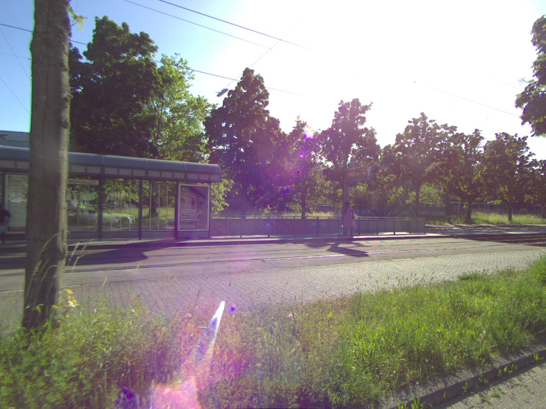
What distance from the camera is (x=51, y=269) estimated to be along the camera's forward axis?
7.08 meters

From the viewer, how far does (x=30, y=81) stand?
7.69 ft

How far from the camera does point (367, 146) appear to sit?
34.2 m

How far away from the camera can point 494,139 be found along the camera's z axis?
44675 mm

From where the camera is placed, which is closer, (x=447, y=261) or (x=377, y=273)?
(x=377, y=273)

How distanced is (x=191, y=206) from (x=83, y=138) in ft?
40.4

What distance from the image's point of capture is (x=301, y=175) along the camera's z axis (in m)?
34.9

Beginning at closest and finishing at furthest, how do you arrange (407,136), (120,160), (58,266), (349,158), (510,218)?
(58,266)
(120,160)
(349,158)
(407,136)
(510,218)

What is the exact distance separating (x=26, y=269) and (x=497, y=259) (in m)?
11.6

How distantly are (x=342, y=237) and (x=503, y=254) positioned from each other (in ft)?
21.7

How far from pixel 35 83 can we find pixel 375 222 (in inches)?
736

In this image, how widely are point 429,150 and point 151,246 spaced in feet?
120

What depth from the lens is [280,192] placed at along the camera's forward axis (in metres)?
39.0

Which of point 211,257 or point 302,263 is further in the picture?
point 211,257

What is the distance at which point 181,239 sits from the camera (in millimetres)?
12170

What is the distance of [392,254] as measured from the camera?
10.6 m

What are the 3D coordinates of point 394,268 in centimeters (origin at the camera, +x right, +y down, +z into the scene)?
(270, 137, 742)

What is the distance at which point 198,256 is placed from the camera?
9370 millimetres

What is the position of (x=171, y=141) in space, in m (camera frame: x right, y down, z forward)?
(-8.54, -5.12, 28.39)

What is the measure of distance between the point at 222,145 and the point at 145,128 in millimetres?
6501

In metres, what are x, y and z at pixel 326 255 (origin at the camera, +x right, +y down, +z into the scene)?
(1.62, 1.48, 10.16)

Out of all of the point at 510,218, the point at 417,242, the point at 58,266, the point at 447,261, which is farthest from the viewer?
the point at 510,218

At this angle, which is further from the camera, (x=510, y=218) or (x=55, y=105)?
(x=510, y=218)
